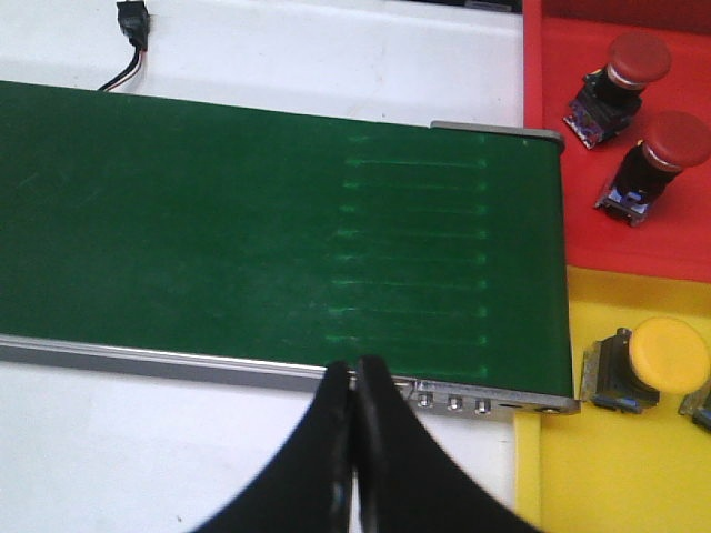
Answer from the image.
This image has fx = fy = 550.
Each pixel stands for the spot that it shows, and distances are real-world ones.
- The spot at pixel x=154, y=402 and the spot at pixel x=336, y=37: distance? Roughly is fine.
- 12 inches
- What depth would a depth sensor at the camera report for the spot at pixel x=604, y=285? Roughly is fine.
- 13 inches
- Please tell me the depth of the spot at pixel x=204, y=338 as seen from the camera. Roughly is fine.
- 11 inches
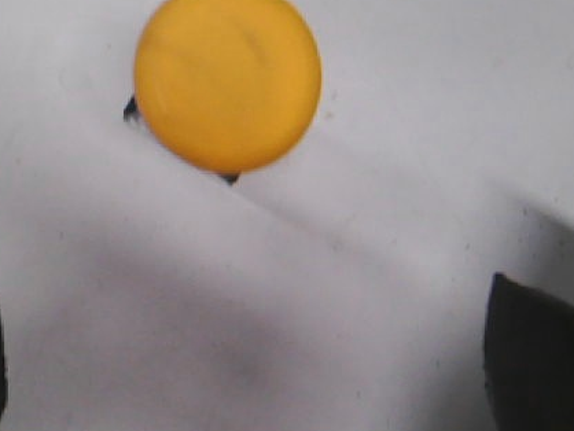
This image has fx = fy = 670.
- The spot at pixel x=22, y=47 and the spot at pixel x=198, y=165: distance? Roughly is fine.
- 4 inches
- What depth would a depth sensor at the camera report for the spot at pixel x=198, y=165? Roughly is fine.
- 5 inches
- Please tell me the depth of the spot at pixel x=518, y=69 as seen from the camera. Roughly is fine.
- 9 inches
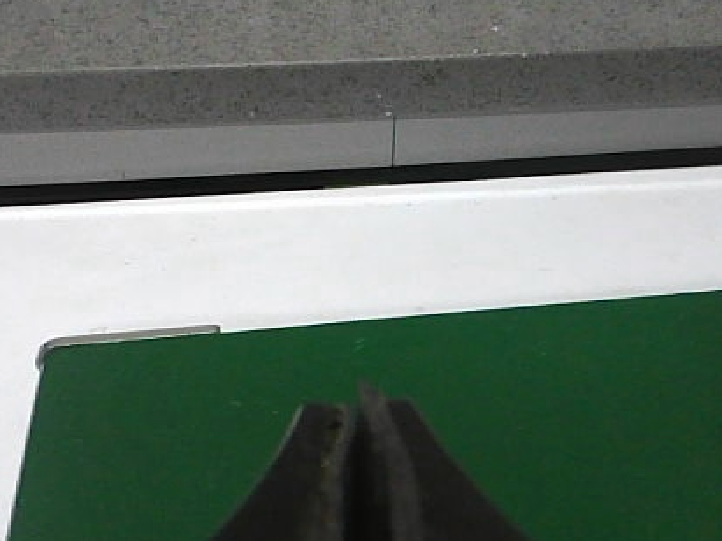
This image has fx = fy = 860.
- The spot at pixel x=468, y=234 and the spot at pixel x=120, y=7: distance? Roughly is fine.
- 10 inches
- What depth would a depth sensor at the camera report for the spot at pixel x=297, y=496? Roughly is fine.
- 4 inches
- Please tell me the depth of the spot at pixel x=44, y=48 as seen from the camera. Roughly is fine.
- 20 inches
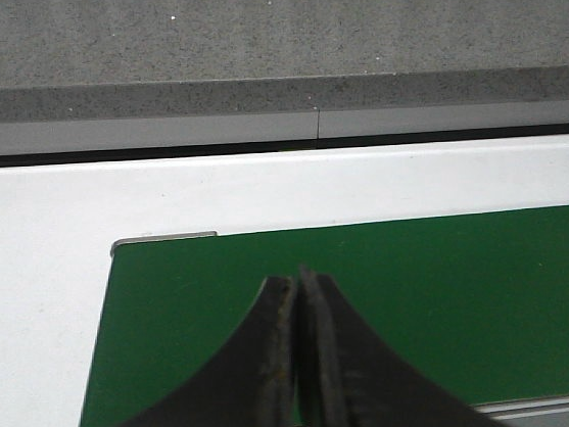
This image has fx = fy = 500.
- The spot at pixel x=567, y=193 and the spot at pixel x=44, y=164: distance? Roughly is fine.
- 22 inches
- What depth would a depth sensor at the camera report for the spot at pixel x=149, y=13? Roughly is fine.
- 24 inches
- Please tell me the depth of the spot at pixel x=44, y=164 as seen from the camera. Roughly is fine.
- 22 inches
